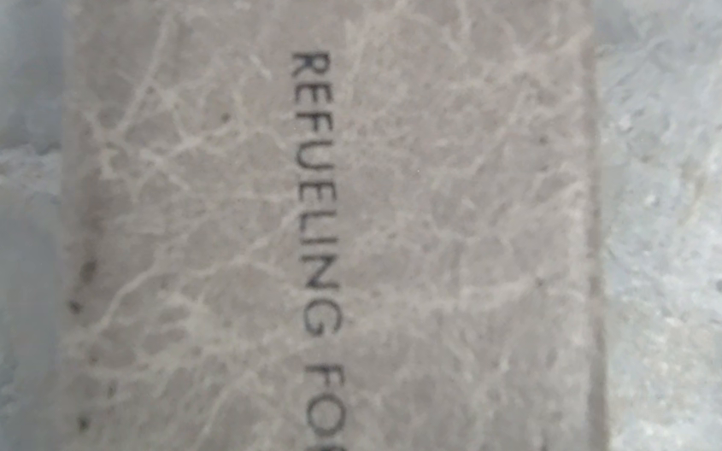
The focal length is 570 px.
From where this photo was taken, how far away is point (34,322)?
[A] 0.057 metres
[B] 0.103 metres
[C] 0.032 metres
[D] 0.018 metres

[B]

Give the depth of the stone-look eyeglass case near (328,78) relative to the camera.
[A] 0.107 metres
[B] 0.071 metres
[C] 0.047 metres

[B]

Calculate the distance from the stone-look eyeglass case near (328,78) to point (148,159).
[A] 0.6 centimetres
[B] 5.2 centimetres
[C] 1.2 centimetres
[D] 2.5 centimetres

[D]

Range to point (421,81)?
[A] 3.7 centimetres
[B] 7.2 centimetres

[B]

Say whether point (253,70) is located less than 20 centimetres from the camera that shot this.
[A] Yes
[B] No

[A]

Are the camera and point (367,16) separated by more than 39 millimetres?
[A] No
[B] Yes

[B]

